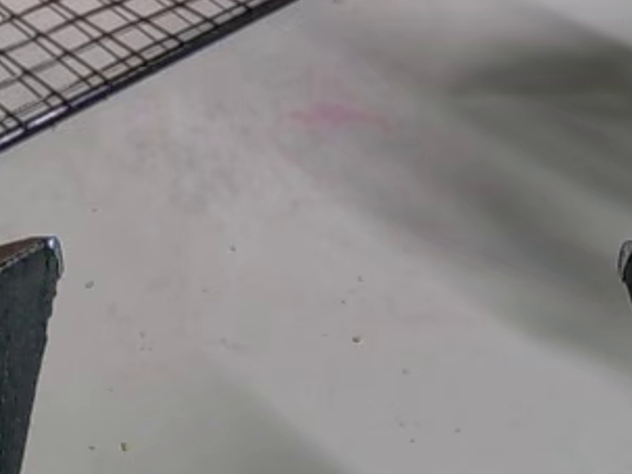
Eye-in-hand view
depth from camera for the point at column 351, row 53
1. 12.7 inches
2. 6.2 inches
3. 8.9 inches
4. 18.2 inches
3. 8.9 inches

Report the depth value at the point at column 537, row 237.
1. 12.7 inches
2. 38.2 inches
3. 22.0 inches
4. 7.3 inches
4. 7.3 inches

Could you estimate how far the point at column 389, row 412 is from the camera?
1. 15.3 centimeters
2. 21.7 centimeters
1. 15.3 centimeters

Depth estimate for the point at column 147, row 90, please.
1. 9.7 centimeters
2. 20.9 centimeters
2. 20.9 centimeters

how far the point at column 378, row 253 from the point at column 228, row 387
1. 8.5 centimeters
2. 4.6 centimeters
2. 4.6 centimeters

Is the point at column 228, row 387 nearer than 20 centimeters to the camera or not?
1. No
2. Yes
2. Yes

